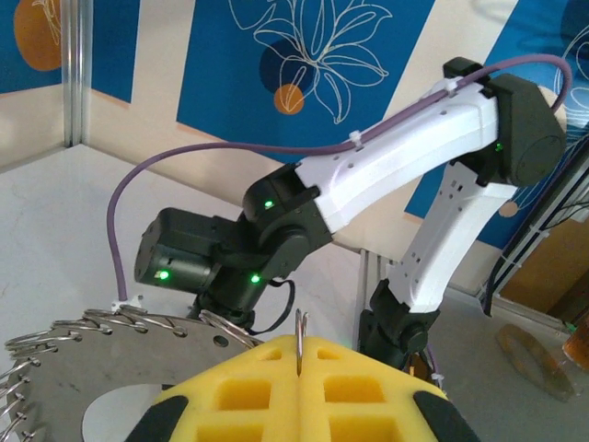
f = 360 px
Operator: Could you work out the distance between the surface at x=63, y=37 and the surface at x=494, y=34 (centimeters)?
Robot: 82.9 centimeters
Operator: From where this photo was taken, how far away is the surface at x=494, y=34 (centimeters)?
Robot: 61.2 centimeters
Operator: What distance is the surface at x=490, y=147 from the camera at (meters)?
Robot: 0.352 meters
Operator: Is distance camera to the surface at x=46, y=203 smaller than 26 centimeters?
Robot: No
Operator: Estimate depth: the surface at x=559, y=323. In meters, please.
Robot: 0.835 meters
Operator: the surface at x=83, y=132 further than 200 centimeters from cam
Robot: No
